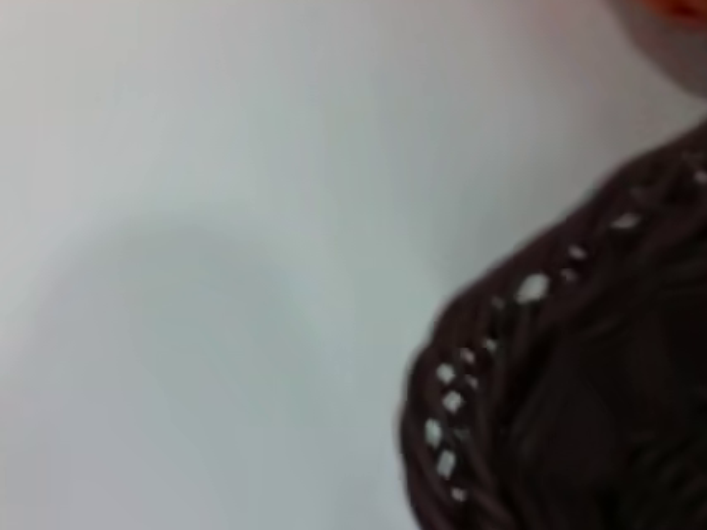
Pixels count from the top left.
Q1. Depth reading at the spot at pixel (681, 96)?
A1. 275 millimeters

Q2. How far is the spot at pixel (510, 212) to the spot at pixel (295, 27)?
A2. 84 millimeters

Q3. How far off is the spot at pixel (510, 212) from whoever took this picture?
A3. 274 millimeters

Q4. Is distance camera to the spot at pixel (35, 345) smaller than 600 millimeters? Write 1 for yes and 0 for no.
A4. 1

